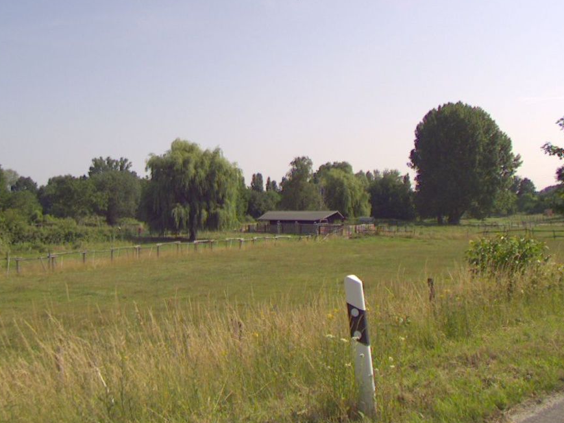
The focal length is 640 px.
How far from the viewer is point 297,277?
37.0m

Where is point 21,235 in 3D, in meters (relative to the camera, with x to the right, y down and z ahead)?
(-26.61, 2.38, 62.45)

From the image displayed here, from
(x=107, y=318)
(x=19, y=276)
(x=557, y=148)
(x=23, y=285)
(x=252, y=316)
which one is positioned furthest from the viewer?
(x=19, y=276)

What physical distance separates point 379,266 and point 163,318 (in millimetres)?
23027

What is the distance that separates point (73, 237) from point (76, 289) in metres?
41.8

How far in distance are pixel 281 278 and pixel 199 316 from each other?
1629 cm

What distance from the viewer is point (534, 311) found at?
11.3 metres

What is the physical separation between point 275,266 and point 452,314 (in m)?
32.7

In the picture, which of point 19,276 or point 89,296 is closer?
point 89,296

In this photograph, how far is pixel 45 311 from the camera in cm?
2102

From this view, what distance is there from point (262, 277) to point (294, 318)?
609 inches

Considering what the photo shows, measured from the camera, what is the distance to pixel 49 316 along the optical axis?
67.7 ft

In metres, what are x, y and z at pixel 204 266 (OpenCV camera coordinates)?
(-5.06, 3.46, 41.37)

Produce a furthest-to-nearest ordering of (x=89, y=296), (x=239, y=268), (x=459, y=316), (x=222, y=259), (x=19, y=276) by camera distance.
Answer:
(x=222, y=259) > (x=239, y=268) > (x=19, y=276) > (x=89, y=296) > (x=459, y=316)

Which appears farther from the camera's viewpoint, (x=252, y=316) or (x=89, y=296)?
(x=89, y=296)

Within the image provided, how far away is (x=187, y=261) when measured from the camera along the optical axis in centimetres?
4812

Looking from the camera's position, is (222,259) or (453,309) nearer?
(453,309)

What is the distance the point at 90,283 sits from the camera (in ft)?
109

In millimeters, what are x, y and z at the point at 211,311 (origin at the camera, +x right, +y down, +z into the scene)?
(-2537, 3377, 22699)

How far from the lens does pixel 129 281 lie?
34.7 m

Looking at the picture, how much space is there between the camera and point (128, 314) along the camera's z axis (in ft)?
67.8

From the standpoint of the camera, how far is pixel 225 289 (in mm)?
29923

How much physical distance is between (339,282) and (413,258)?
727 inches
